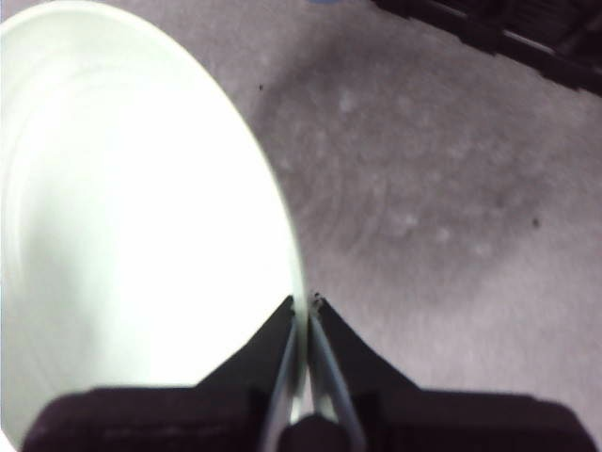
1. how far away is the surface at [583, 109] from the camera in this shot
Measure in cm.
The surface at [583, 109] sits about 25 centimeters away.
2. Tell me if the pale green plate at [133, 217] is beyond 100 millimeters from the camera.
Yes.
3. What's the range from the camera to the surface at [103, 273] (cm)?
It's about 19 centimeters away.
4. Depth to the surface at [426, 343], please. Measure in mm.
Looks like 290 millimeters.
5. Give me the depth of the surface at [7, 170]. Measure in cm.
Approximately 19 centimeters.
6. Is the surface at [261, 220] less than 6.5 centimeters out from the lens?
No.
